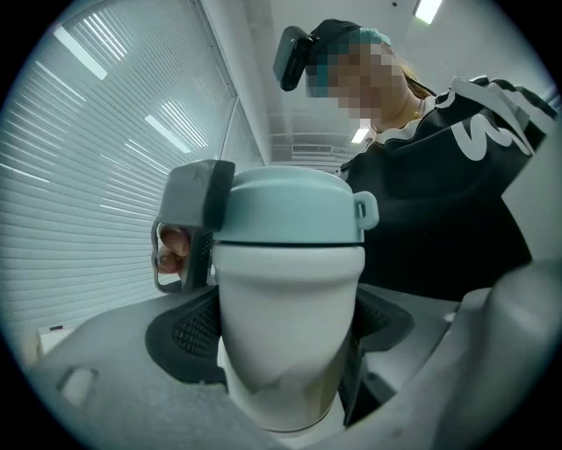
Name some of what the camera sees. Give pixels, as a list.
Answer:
- white bottle (290, 308)

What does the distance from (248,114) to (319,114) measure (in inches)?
59.31

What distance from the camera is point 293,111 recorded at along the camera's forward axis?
77.75 inches

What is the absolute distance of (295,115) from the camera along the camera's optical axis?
81.26 inches

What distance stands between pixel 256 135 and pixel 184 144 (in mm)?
1401

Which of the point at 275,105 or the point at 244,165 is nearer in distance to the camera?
the point at 244,165

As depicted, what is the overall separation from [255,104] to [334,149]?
200.5cm

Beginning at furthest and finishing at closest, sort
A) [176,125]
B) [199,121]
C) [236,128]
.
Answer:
[236,128]
[199,121]
[176,125]

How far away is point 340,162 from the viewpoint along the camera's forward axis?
2.745 meters

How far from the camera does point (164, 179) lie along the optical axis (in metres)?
0.433

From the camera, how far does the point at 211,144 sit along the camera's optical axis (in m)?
0.725

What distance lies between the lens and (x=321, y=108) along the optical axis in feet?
6.144

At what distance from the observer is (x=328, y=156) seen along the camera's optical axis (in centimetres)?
270.4

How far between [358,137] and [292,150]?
55.76 inches

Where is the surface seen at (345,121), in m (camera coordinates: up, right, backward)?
(1.998, 1.227, -2.068)

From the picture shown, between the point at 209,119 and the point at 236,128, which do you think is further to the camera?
the point at 236,128

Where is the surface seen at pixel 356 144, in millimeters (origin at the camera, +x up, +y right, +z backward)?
(1805, 1667, -2525)

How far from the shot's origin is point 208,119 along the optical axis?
64.8 cm
